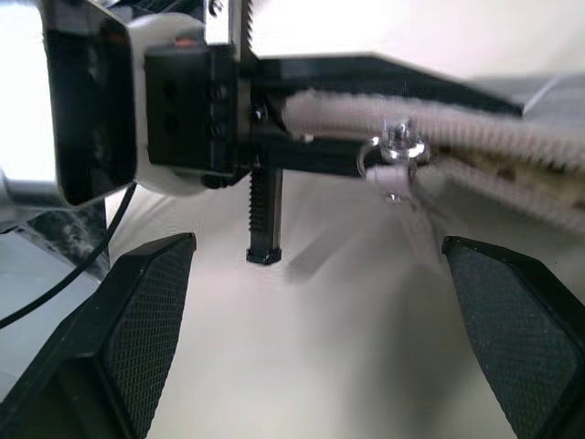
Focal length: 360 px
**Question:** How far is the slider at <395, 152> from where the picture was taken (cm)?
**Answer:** roughly 8.0 centimeters

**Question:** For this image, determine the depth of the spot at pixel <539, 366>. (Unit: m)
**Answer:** roughly 0.064 meters

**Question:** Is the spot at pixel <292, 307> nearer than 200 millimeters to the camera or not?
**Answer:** yes

